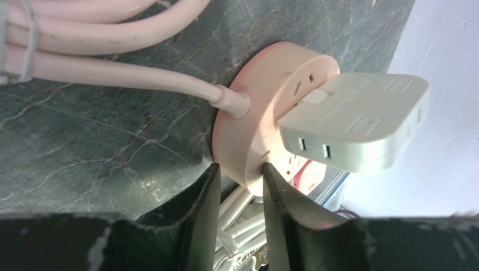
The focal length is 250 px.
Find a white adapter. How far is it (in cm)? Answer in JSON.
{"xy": [348, 128], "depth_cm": 10.7}
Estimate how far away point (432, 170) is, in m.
0.48
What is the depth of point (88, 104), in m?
0.09
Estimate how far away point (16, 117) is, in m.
0.07
